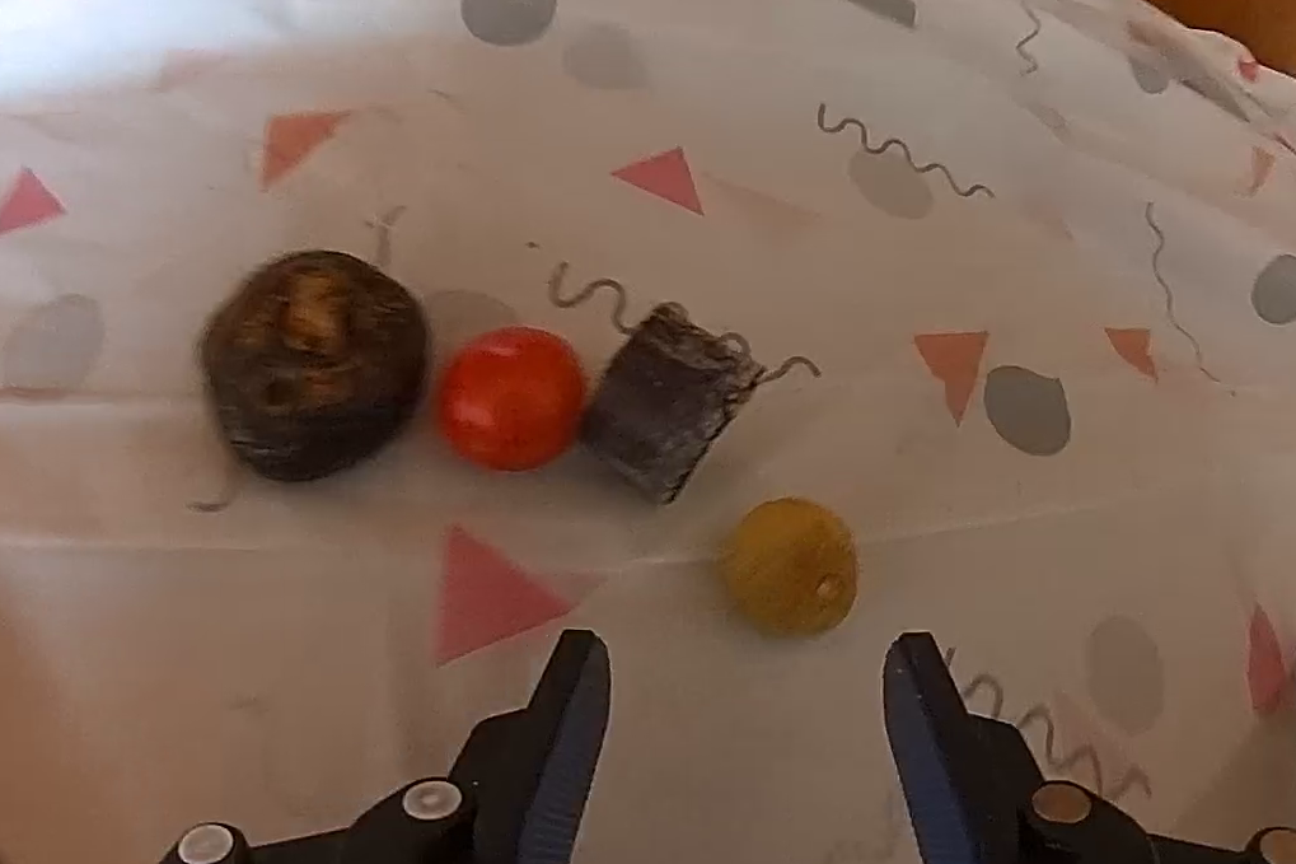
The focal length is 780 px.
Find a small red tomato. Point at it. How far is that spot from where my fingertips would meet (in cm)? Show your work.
Where the fingertips would meet: pixel (744, 648), depth ≈ 13.1 cm
Small red tomato: pixel (514, 388), depth ≈ 14.2 cm
Ahead = object depth - fingertip depth = 14.2 - 13.1 = 1.1 cm
Right of the fingertips ≈ -4.3 cm
Down from the fingertips ≈ -4.5 cm
Total distance = sqrt(ahead^2 + right^2 + down^2) = sqrt(1.1^2 + (-4.3)^2 + (-4.5)^2) = 6.3 cm
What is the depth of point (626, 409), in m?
0.14
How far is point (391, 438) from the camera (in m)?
0.15
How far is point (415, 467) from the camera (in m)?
0.15
